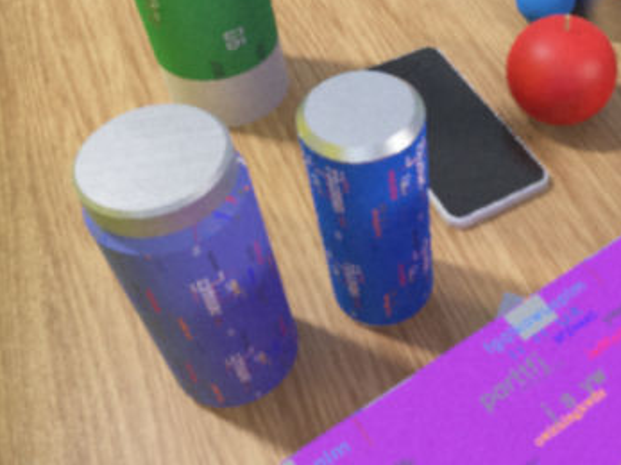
Depth to the jar at (190, 249), please. In meters, please. Just the number.
0.30
How much distance separates the camera from the point at (93, 287) in meters? Just the number.
0.46
Which is closer to where the photo was taken from, the point at (521, 399) or the phone at (466, 142)?
point at (521, 399)
Determine whether the point at (496, 13) is positioned at a distance of less than 1.1 m from the camera. True or false?
true
In the actual world, the phone at (466, 142) is how far from the jar at (190, 249) in meters? Just the number.
0.23
